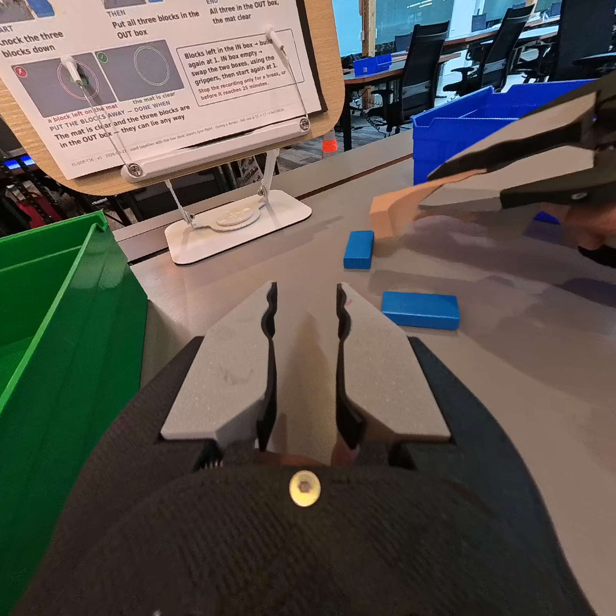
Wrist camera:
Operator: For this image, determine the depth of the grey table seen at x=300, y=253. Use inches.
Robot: Around 13.3 in.
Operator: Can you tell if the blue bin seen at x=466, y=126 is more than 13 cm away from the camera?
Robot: Yes.
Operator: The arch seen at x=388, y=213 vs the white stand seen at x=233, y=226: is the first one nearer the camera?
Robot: Yes.
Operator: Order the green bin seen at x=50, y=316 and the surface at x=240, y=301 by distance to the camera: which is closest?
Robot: The green bin seen at x=50, y=316.
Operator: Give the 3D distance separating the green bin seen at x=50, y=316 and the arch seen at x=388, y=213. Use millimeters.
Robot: Around 248 mm.
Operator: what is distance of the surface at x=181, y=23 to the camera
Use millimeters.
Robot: Around 243 mm.
